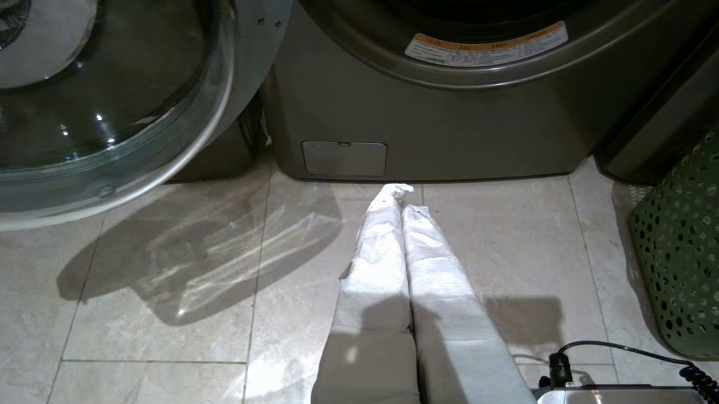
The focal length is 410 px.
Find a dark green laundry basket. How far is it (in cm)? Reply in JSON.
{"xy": [701, 219], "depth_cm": 64.7}
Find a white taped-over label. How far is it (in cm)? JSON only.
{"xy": [445, 53], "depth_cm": 62.6}
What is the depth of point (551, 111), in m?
0.717
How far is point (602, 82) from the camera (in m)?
0.663
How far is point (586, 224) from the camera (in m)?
0.875
